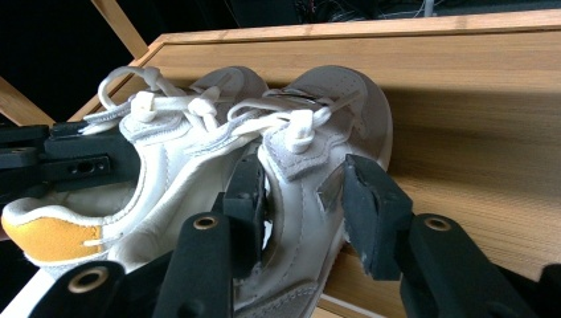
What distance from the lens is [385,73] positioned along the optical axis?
8.27 inches

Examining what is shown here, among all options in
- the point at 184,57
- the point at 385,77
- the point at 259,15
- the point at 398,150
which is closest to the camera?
the point at 398,150

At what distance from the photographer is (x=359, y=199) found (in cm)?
8.1

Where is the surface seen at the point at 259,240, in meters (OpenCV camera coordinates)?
(-0.005, 0.021, 0.074)

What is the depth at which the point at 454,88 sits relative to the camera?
0.600 feet

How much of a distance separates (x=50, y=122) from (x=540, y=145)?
0.370 metres

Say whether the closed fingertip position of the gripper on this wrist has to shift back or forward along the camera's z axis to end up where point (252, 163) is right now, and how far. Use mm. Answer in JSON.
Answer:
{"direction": "back", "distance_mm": 22}

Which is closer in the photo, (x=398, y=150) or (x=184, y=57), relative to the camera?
(x=398, y=150)

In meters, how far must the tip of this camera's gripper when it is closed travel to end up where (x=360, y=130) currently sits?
0.032

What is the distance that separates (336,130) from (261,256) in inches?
2.01

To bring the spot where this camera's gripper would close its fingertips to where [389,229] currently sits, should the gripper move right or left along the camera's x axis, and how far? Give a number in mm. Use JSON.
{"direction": "right", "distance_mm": 18}

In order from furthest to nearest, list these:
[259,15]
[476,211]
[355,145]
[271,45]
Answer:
1. [259,15]
2. [271,45]
3. [476,211]
4. [355,145]

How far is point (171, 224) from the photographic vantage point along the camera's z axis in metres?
0.095

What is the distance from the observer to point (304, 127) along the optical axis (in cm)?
8.9

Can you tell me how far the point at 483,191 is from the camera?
13.6 centimetres

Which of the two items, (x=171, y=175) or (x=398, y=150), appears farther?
(x=398, y=150)

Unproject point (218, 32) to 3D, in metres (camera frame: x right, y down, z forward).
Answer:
(-0.069, -0.143, 0.326)

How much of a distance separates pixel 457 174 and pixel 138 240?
146 millimetres

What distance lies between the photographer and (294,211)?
8.6cm

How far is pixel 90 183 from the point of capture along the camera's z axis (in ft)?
0.384

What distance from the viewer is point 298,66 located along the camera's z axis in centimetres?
24.7

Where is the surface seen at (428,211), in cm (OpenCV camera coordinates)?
(7.1, 2.5, 13.7)

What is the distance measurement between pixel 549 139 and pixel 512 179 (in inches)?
1.26

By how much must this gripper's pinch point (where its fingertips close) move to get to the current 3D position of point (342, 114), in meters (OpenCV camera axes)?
(0.016, -0.024, 0.001)

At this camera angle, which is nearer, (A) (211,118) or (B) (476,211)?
(A) (211,118)

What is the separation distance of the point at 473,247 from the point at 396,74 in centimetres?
17.2

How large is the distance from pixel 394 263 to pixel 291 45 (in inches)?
9.49
